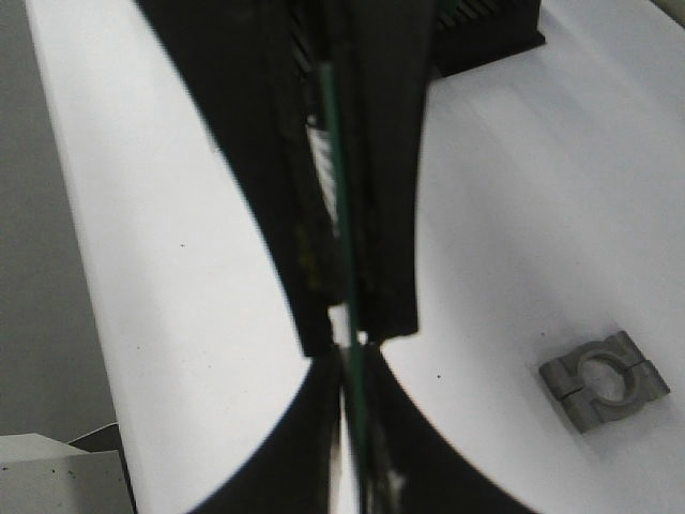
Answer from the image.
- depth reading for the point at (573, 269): 32 cm
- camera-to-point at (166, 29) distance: 6 cm
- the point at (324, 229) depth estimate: 7 cm
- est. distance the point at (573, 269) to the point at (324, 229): 29 cm
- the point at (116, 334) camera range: 30 cm
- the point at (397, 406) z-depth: 9 cm
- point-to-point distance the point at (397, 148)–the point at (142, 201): 31 cm
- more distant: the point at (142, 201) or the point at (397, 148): the point at (142, 201)
